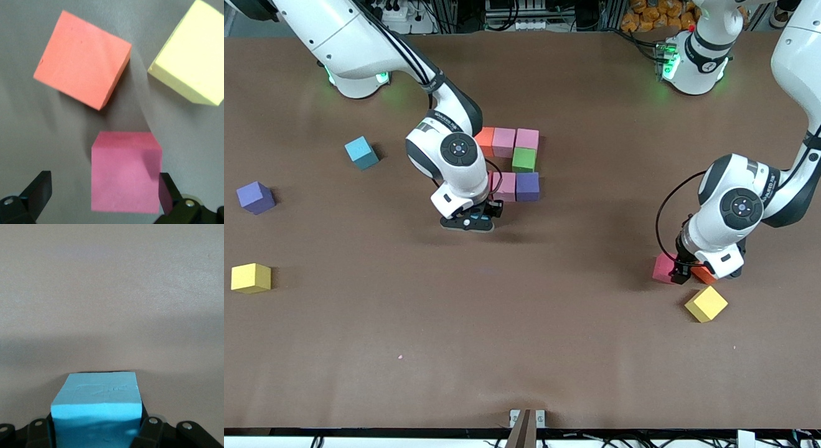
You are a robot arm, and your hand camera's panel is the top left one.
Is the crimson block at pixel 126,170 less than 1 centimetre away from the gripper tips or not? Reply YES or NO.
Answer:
NO.
